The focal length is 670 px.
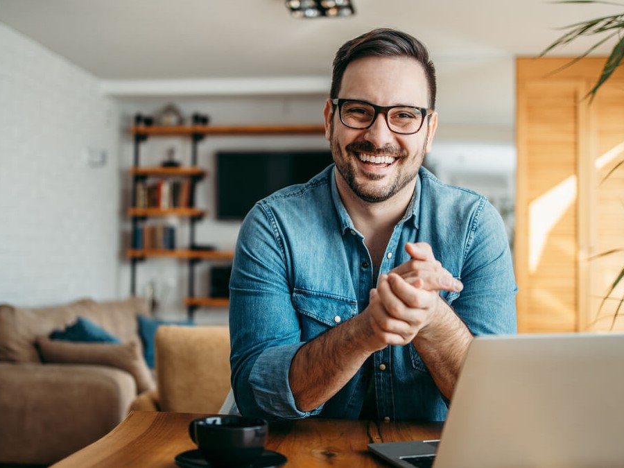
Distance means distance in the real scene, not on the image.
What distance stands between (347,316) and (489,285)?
0.28 meters

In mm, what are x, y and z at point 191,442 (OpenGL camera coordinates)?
(-165, -285, -914)

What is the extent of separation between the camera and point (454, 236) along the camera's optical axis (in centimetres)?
133

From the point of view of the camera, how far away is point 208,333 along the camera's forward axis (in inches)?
96.8

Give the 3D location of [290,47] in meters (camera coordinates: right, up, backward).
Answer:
(-0.15, 1.29, -4.64)

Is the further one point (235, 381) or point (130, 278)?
point (130, 278)

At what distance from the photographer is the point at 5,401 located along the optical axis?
323 cm

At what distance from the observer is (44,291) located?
15.5ft

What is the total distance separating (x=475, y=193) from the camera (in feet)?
4.64

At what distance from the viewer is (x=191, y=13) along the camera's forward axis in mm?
3998

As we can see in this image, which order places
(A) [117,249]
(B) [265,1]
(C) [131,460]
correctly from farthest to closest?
(A) [117,249] → (B) [265,1] → (C) [131,460]

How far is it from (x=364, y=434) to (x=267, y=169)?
495cm

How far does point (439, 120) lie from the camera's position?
498 centimetres

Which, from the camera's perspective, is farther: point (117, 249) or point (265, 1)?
point (117, 249)

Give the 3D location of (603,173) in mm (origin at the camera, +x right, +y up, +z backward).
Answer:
(1983, 410, -4547)

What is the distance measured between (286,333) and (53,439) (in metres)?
2.48

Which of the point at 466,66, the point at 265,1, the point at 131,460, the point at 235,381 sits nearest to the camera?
the point at 131,460

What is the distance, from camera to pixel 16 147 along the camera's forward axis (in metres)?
4.39

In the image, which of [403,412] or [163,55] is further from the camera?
[163,55]

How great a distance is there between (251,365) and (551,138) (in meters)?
3.97

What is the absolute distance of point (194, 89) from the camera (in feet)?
18.0

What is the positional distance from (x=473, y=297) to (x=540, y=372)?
59cm

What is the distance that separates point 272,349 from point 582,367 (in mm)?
546
